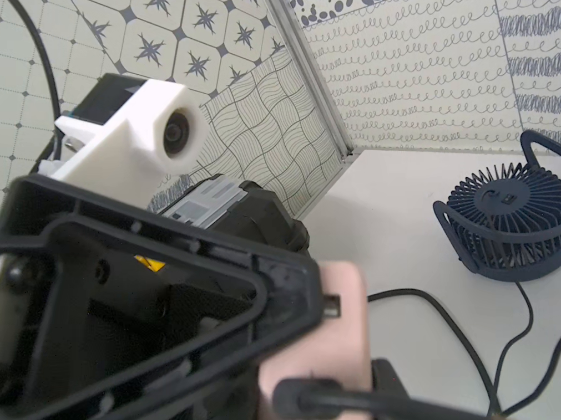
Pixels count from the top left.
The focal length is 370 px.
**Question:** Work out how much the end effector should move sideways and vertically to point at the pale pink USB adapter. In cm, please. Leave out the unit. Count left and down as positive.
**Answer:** [-0.4, -0.9]

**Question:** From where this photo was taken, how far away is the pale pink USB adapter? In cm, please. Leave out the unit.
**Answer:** 9.3

